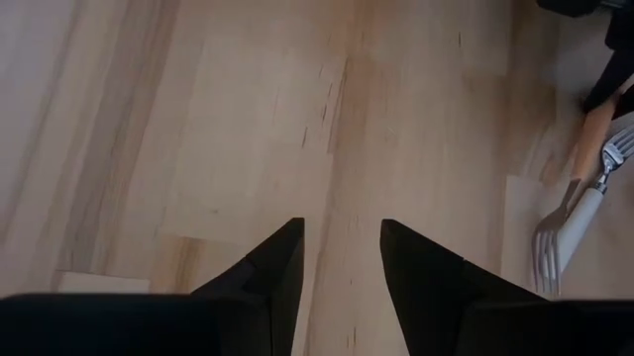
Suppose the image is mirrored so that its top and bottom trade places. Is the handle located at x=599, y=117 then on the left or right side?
right
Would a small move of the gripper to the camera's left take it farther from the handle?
yes
